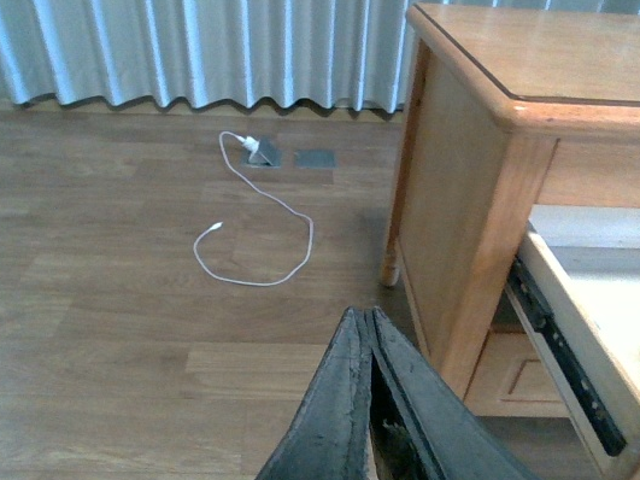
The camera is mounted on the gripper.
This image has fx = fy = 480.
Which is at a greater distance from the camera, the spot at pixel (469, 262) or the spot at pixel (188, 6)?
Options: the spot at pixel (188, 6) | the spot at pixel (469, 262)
the spot at pixel (188, 6)
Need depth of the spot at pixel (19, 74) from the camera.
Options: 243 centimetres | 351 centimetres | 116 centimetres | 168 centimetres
168 centimetres
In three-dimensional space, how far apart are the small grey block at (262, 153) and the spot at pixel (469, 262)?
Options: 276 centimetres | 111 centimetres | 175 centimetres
111 centimetres
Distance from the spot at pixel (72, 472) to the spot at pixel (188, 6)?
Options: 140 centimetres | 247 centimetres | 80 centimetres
140 centimetres
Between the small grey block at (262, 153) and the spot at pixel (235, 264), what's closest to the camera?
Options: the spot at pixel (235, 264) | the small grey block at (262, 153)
the spot at pixel (235, 264)
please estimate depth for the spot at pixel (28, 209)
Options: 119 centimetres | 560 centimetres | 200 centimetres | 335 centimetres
119 centimetres
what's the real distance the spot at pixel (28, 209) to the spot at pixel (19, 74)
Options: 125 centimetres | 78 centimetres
78 centimetres
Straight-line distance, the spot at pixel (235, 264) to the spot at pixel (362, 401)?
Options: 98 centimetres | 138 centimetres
98 centimetres
